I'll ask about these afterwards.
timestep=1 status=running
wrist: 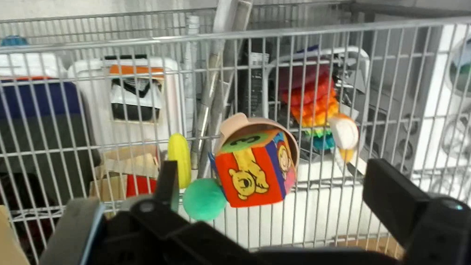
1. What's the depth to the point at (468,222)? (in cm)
Looking through the camera, the point at (468,222) is about 11.3 cm away.
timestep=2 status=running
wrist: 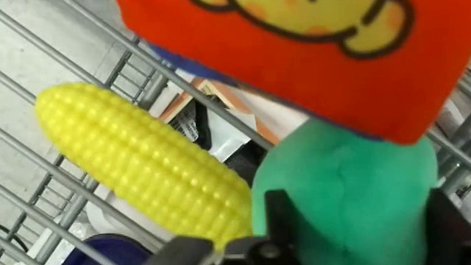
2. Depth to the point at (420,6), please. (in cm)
Looking through the camera, the point at (420,6) is about 9.6 cm away.
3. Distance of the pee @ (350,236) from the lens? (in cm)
In this image, the depth of the pee @ (350,236) is roughly 14.6 cm.
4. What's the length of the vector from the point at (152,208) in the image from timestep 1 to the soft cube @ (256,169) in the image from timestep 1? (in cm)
Between the point at (152,208) in the image from timestep 1 and the soft cube @ (256,169) in the image from timestep 1, the distance is 32.2 cm.
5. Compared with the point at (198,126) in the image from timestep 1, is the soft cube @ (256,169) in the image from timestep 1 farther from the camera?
nope
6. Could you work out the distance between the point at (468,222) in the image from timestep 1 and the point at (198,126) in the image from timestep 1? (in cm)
A straight line from the point at (468,222) in the image from timestep 1 to the point at (198,126) in the image from timestep 1 would be 99.7 cm long.
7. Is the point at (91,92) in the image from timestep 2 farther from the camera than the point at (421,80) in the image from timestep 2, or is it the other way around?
Of the two, the point at (91,92) in the image from timestep 2 and the point at (421,80) in the image from timestep 2, the farther is the point at (91,92) in the image from timestep 2.
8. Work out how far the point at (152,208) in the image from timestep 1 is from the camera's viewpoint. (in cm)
The z-distance from the camera to the point at (152,208) in the image from timestep 1 is 10.8 cm.
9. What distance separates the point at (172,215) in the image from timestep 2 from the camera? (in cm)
Along the camera's viewing axis, the point at (172,215) in the image from timestep 2 is 18.7 cm out.
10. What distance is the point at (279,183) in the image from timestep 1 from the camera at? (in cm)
The camera depth at the point at (279,183) in the image from timestep 1 is 42.2 cm.
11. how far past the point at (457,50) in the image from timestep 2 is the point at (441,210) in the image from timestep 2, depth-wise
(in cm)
The depth of the point at (441,210) in the image from timestep 2 minus the depth of the point at (457,50) in the image from timestep 2 comes out to 4.8 cm.
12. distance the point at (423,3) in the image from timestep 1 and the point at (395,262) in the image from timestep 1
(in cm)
Measured point to point, the point at (423,3) in the image from timestep 1 and the point at (395,262) in the image from timestep 1 are 91.9 cm apart.
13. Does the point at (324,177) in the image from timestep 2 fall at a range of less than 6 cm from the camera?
nope
